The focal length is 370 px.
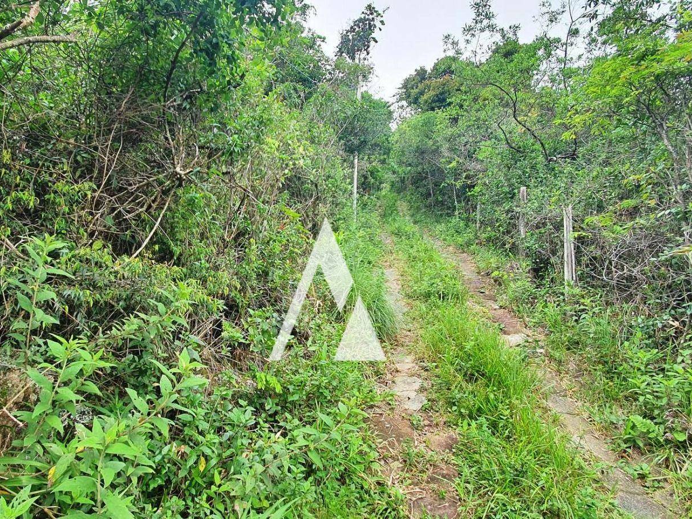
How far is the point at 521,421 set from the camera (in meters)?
2.61

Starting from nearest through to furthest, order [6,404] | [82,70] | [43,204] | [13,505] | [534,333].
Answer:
[13,505] → [6,404] → [43,204] → [82,70] → [534,333]

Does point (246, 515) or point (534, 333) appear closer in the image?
point (246, 515)

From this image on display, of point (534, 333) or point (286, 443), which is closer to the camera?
point (286, 443)

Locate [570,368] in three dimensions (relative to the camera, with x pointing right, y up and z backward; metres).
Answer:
(1.93, -0.97, -3.60)

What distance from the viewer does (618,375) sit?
10.9 feet

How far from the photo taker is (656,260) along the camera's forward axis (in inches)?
150

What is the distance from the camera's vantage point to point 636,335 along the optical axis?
348 centimetres

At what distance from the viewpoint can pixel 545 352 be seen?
12.6ft

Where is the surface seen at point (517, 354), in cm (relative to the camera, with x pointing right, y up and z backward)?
(143, -82, -344)

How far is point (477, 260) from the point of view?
7.23 meters

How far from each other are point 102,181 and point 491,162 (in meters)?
8.18

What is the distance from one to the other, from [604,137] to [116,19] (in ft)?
19.6

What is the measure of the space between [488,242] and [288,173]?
480cm

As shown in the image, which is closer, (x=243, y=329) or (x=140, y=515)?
(x=140, y=515)

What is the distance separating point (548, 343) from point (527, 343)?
8.2 inches

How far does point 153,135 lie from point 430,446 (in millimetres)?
2851

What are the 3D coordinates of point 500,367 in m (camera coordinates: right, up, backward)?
(1.18, -0.86, -3.14)

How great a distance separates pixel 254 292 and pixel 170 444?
1.71m

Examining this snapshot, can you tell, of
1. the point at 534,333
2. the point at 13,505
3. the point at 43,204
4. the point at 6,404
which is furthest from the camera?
the point at 534,333

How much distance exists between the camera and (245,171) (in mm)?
3554

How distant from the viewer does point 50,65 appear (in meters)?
2.01

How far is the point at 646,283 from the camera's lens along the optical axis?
154 inches
